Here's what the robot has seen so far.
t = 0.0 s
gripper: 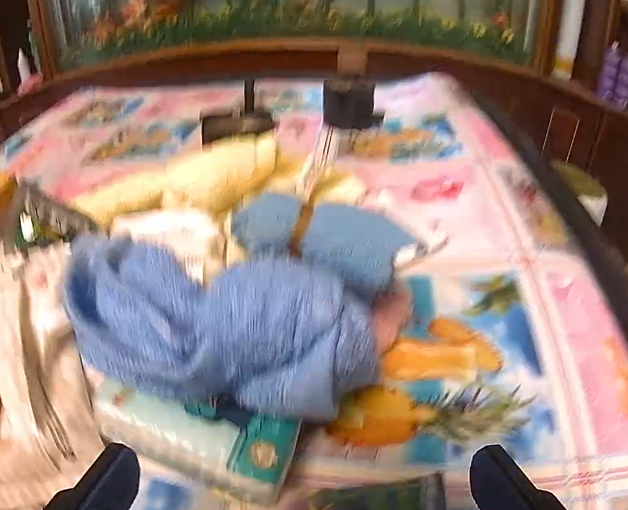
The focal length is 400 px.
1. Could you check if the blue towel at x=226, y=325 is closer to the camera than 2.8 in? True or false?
False
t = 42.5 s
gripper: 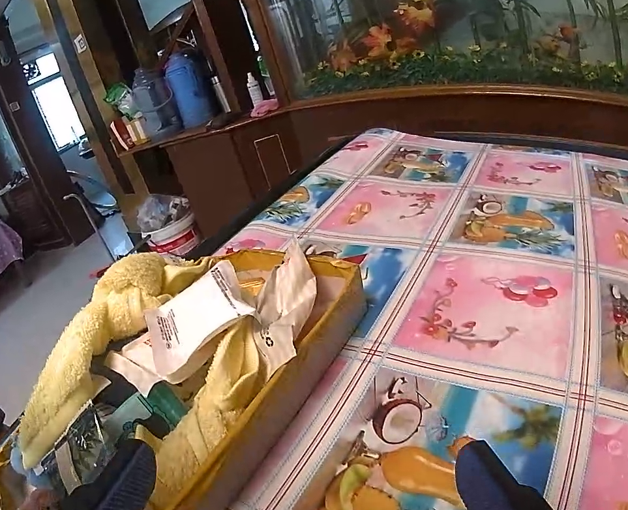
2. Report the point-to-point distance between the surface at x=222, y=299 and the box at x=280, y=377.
Best guess: 2.5 in.
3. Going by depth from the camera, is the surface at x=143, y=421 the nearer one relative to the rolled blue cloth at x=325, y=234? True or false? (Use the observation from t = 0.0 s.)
True
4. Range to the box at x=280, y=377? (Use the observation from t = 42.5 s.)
The box at x=280, y=377 sits about 8.5 in away.
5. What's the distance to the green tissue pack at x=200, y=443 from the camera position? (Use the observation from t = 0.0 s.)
Estimated at 5.0 in.
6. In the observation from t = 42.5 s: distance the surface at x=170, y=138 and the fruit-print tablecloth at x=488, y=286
66.4 in or so.
